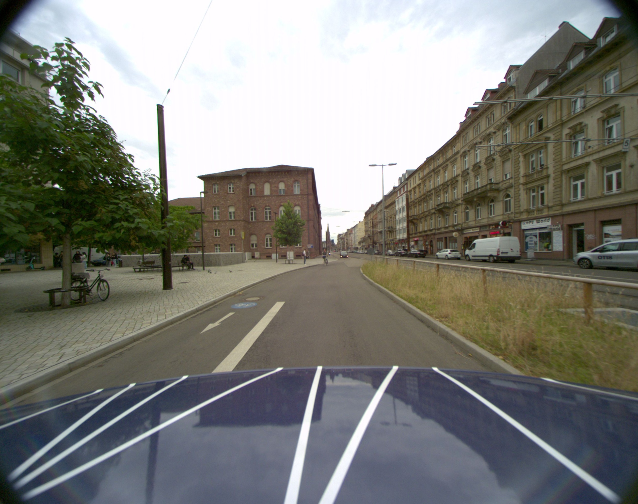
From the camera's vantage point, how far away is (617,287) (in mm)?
8097

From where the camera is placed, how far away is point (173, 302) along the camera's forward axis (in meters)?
7.61

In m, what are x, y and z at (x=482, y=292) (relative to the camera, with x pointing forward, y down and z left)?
(6.50, 1.09, -4.70)

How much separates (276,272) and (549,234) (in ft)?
95.1

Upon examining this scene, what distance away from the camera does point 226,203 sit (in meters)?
39.5

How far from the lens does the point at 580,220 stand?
59.6 ft

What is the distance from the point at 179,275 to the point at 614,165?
32.7 metres

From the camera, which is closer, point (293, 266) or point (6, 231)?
point (6, 231)

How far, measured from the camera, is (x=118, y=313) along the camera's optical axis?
6214 mm

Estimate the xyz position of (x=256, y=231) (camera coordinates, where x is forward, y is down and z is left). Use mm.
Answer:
(42152, -4341, 11911)

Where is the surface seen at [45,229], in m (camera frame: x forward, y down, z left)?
(5.54, -0.63, 6.79)

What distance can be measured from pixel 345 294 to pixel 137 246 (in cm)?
746

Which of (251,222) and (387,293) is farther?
(251,222)

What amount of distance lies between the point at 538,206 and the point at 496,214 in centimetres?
536

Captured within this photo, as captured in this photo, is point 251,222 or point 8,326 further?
point 251,222

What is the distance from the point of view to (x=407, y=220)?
1818 inches

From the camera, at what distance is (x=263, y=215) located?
4206 cm

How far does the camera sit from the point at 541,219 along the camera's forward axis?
21440 mm

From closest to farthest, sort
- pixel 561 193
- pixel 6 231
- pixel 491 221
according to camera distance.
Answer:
pixel 6 231, pixel 561 193, pixel 491 221

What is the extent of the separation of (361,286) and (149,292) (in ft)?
30.8

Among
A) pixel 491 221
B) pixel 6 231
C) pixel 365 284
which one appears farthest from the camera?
pixel 491 221

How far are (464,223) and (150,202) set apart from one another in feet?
123

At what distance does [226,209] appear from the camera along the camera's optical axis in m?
39.5
